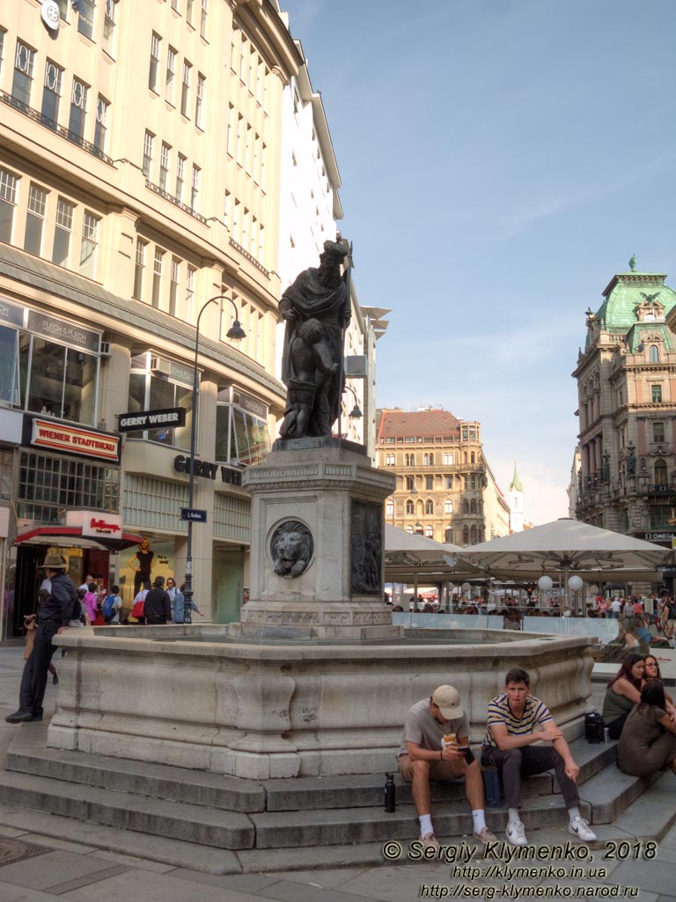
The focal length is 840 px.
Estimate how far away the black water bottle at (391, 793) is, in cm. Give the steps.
Edge pixels: (390, 774), (390, 813)
Real size ≈ 27.3 cm
Apparent size = 813 − 774 = 39 px
Depth = focal length × real size ÷ apparent size = 840 × 27.3 ÷ 39 = 588.0 cm
